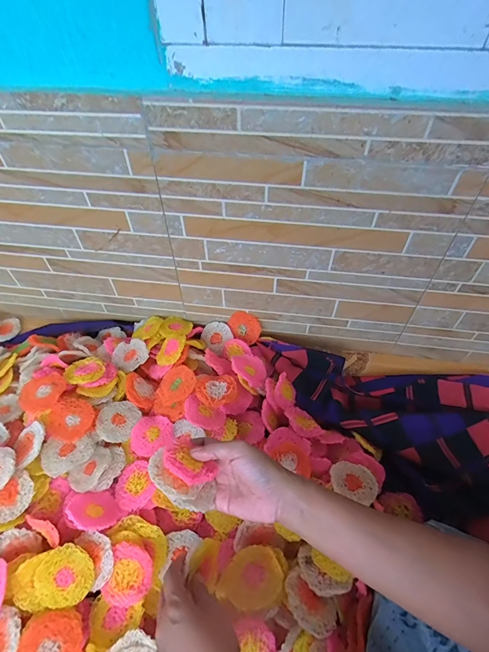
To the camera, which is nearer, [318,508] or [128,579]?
[318,508]

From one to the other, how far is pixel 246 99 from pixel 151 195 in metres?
0.176

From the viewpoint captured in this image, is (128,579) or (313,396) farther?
(313,396)

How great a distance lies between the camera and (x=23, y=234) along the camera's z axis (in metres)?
0.576

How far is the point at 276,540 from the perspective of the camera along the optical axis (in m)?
0.456

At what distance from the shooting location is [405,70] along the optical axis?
13.58 inches

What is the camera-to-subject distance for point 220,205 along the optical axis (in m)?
0.483

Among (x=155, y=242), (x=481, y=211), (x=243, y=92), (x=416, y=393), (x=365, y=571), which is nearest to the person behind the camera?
(x=365, y=571)

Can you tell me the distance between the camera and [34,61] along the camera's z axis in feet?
1.280

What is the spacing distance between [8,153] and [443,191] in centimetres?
54.7

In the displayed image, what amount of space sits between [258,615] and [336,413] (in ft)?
0.924

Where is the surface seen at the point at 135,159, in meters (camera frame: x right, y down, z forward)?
(-0.137, -0.209, 0.449)

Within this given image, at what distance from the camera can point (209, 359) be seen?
591mm

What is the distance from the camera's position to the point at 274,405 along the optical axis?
55.9 centimetres

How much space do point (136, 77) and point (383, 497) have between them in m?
0.626

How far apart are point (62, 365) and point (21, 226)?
0.229 meters

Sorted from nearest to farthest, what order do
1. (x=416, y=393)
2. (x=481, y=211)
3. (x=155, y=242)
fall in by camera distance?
(x=481, y=211) < (x=155, y=242) < (x=416, y=393)

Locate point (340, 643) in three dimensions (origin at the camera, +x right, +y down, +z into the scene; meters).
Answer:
(0.107, 0.352, 0.395)

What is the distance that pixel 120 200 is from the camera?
1.637 feet

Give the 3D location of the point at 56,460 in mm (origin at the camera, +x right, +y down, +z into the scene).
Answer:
(-257, 184, 487)

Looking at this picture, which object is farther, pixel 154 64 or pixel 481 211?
pixel 481 211

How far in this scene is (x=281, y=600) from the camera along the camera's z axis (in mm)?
397

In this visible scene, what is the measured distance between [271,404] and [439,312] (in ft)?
1.003
